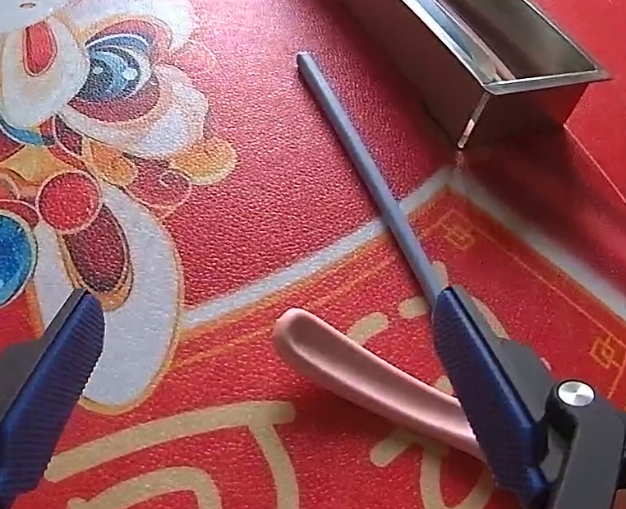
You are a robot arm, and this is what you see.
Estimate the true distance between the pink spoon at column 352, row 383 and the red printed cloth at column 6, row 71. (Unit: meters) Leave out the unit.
0.20
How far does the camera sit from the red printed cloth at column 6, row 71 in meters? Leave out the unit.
0.20
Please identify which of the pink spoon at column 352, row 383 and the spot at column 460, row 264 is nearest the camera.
pink spoon at column 352, row 383
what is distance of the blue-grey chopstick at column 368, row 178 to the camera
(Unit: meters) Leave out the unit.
0.20
